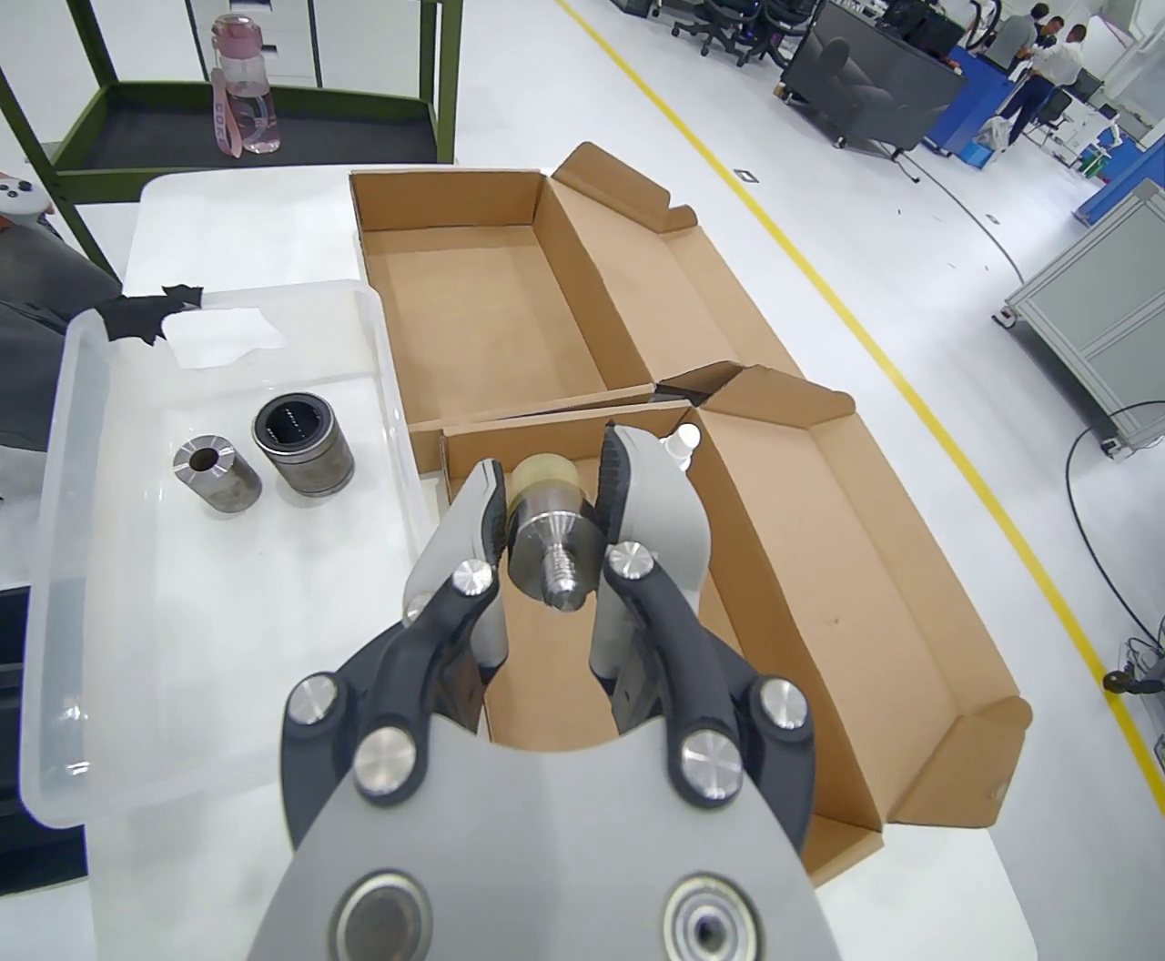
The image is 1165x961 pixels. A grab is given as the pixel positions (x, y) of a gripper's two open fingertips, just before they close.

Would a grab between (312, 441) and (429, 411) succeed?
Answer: No

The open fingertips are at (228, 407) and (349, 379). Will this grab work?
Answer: No

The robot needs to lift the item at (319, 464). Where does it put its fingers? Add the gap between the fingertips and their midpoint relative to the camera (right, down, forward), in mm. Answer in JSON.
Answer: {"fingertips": [[255, 469], [355, 422]], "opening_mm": 73, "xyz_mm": [-189, -13, 314]}

